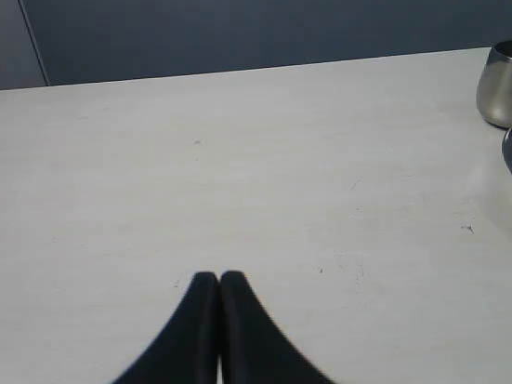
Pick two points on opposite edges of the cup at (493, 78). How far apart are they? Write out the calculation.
Real size ≈ 8.6 cm
Opposite edges: (493, 46), (493, 125)
Size in pixels = 125 - 46 = 79 px
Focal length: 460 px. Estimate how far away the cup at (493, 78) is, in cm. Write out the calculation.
Depth = focal length × real size / size in pixels = 460 × 8.6 / 79 = 50.1 cm
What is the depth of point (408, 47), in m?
0.955
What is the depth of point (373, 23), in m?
0.928
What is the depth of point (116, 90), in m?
0.679
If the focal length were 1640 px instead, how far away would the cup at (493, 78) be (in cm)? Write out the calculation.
Depth = focal length × real size / size in pixels = 1640 × 8.6 / 79 = 178.5 cm
